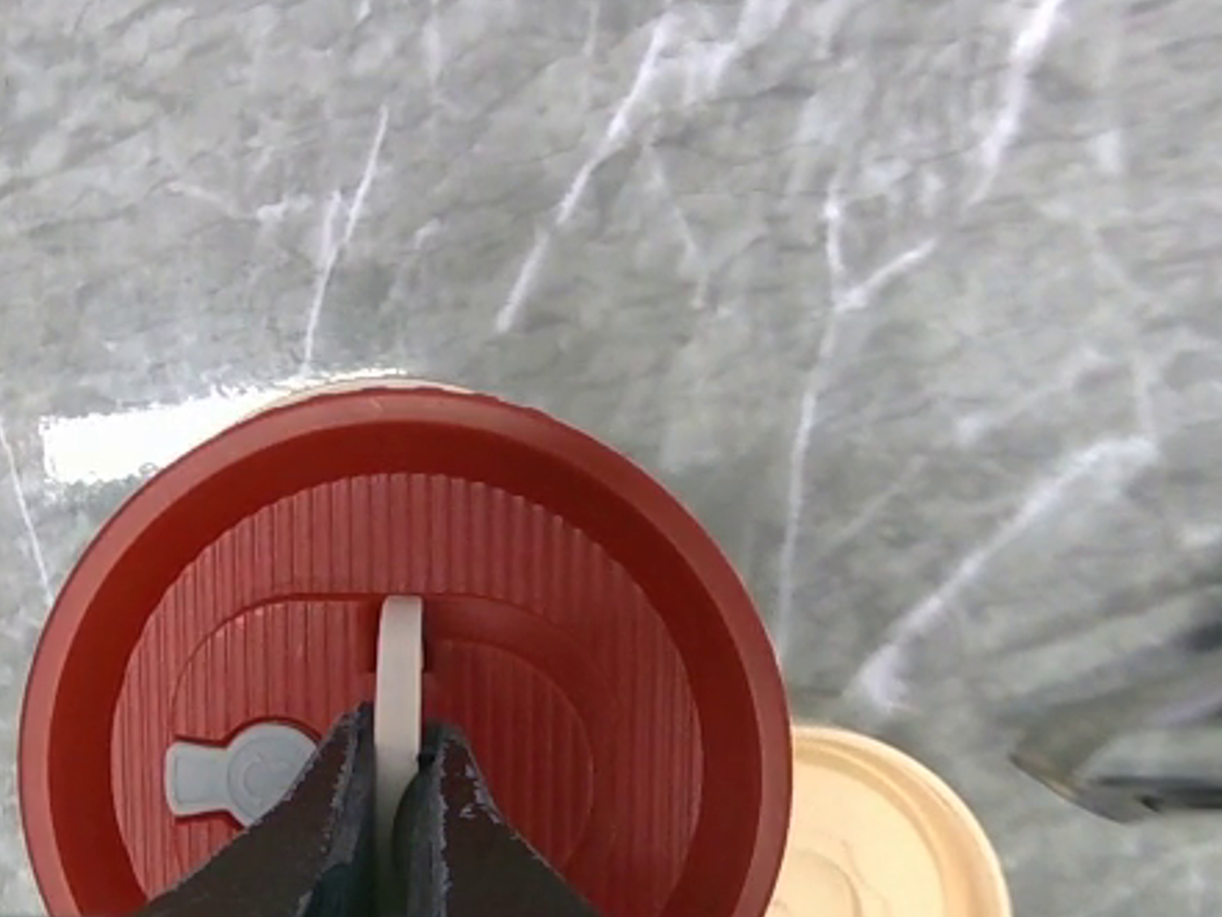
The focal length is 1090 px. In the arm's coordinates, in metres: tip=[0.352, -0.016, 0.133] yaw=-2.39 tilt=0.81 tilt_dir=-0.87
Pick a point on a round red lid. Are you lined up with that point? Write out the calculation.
Round red lid: pixel (400, 677)
Going straight down, the gripper lands at: (401, 650)
Offset right in the image: about -0.001 m
Offset up in the image: about 0.011 m, ignoring height (the point only appears below the landing spot because of the viewpoint)
Image right, in the arm's axes = (cos(yaw), sin(yaw)) = (cos(-2.39), sin(-2.39)) = (-0.731, -0.683)
Image up, in the arm's axes = (-sin(yaw), cos(yaw)) = (0.683, -0.731)
Move = offset right * image right + offset up * image up = -0.001 * (-0.731, -0.683) + 0.011 * (0.683, -0.731) = (0.008, -0.007) m
Target = tip + move = (0.352, -0.016) + (0.008, -0.007) = (0.360, -0.023) m
Distance to move = sqrt(0.008^2 + (-0.007)^2) = 0.011 m
Lined up (within 0.02 m)? 0.011 < 0.02, so yes
